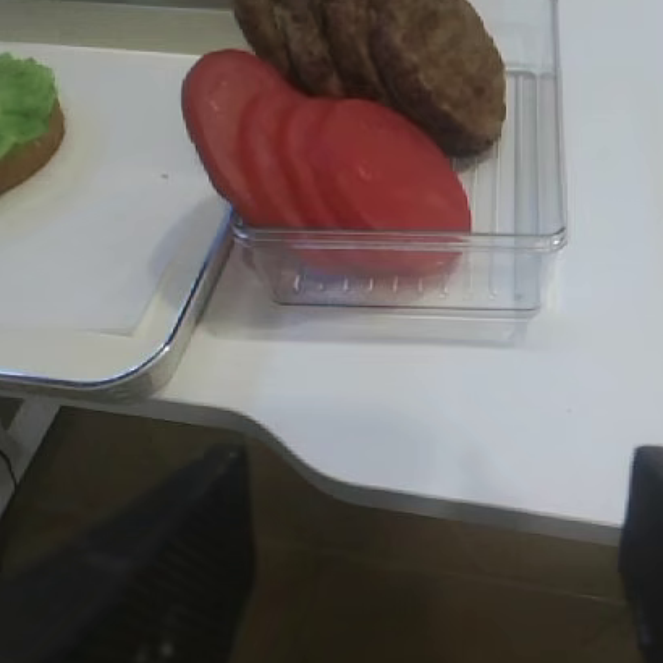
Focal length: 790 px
the red tomato slice at (222, 83) vertical alignment error from the gripper axis, hand camera: 48 mm up.
range to the red tomato slice at (222, 83): 313 mm.
the red tomato slice at (222, 83) horizontal side vs hand: Left.
